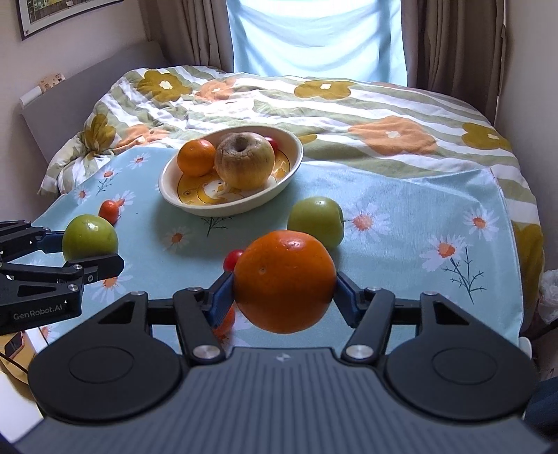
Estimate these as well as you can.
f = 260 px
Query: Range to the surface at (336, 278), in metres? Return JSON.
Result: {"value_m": 0.123}
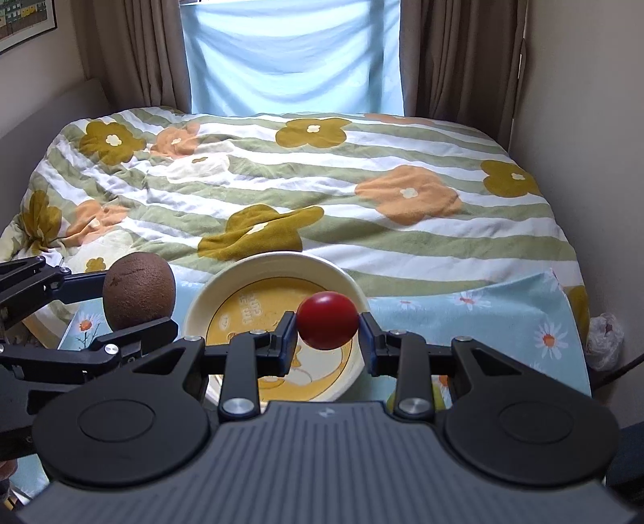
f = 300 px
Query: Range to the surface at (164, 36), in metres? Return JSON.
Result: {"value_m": 1.053}
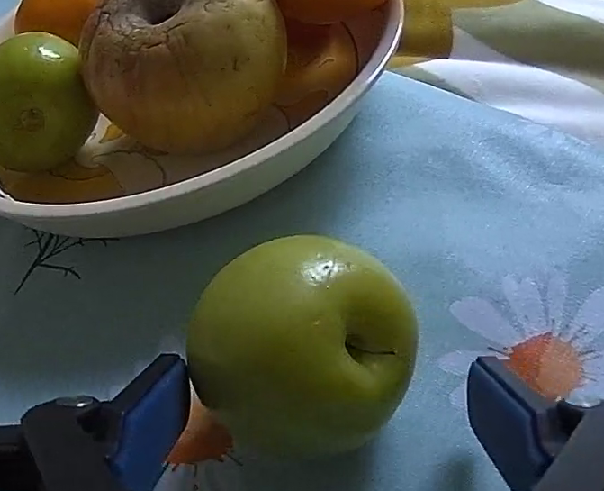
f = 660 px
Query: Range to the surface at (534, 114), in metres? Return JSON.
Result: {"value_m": 0.503}
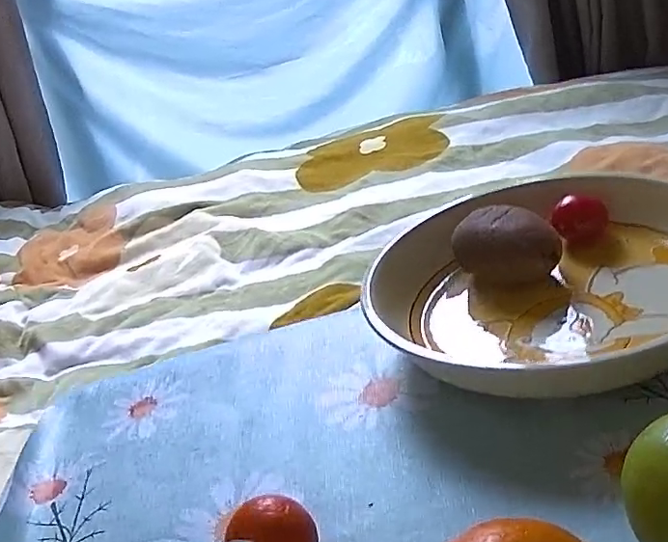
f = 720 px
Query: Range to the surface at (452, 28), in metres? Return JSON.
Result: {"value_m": 1.630}
